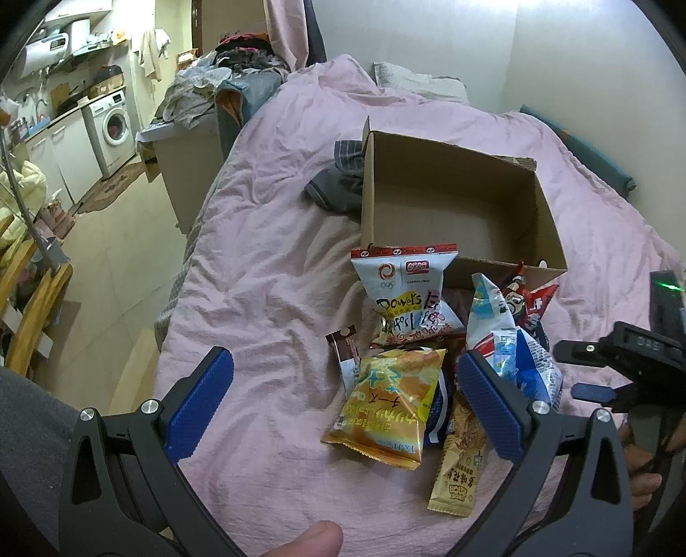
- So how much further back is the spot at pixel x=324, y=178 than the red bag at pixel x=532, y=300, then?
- 8.1 in
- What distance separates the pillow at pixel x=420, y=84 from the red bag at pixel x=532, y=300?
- 62.7 in
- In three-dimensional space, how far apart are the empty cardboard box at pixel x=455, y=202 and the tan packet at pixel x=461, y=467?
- 15.2 in
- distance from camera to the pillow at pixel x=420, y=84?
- 49.4 in
